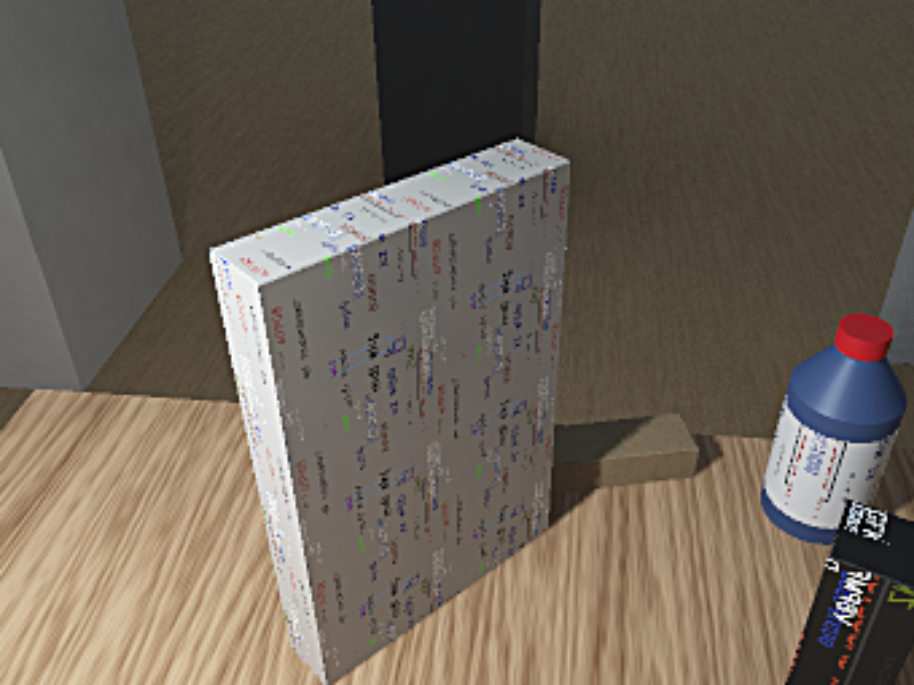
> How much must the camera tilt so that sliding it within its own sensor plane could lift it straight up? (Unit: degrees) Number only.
35
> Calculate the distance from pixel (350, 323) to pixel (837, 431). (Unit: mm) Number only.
301
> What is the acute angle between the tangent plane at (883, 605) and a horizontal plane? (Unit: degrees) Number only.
90
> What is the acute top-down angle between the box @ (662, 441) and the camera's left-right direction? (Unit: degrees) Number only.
8
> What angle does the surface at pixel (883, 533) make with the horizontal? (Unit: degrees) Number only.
0
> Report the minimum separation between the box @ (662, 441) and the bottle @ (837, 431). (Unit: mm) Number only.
46
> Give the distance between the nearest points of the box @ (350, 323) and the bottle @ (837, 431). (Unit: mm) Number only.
145
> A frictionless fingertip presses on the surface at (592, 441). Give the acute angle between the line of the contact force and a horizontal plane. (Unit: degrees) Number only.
90
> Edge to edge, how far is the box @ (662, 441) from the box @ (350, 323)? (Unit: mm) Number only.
18
